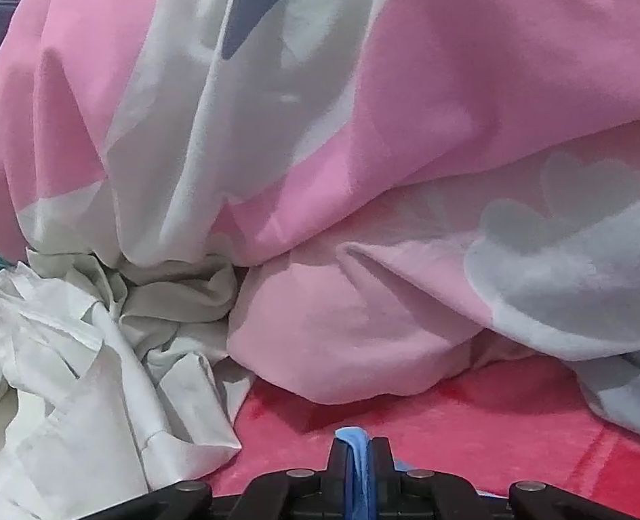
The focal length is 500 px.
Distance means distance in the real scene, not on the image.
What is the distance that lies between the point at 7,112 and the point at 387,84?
195 millimetres

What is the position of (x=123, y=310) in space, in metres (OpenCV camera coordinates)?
(-0.114, 0.027, 0.279)

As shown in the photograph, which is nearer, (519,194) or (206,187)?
(519,194)

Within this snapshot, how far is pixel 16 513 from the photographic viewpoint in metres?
0.20

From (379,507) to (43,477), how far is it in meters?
0.21

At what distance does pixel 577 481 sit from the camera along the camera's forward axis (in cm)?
18.0

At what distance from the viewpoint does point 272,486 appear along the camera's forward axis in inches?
3.51

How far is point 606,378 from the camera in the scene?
18.8 centimetres

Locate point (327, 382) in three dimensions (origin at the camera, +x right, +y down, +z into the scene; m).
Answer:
(0.003, 0.053, 0.216)

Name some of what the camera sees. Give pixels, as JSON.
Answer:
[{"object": "blue cloth", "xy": [358, 462]}]

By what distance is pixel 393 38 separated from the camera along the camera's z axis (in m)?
0.14

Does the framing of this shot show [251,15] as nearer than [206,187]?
Yes

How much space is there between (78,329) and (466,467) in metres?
0.20

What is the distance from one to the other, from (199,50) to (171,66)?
0.01 meters

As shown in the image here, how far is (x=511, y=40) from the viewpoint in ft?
0.40

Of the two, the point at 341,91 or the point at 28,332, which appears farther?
the point at 28,332

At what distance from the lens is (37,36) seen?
7.35 inches

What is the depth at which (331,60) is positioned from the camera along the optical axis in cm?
15.1
